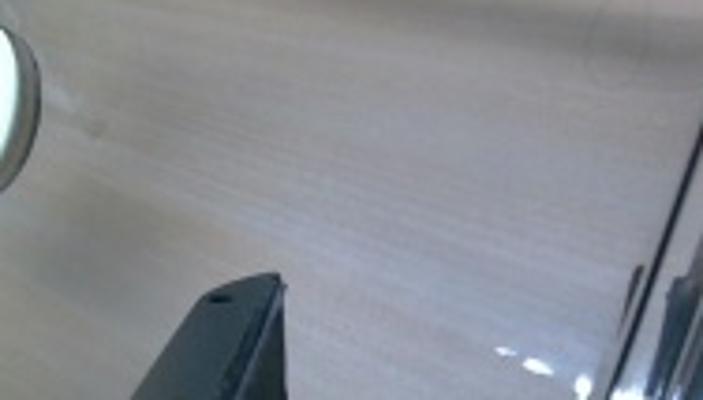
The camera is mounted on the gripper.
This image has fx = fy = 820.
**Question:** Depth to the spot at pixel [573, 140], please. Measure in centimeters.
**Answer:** Depth: 14.8cm.

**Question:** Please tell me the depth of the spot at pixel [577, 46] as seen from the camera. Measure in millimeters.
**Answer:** Depth: 159mm.

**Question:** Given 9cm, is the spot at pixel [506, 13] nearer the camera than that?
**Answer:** no

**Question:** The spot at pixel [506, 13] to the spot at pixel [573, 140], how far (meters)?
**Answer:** 0.038m

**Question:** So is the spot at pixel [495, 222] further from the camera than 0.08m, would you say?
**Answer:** yes

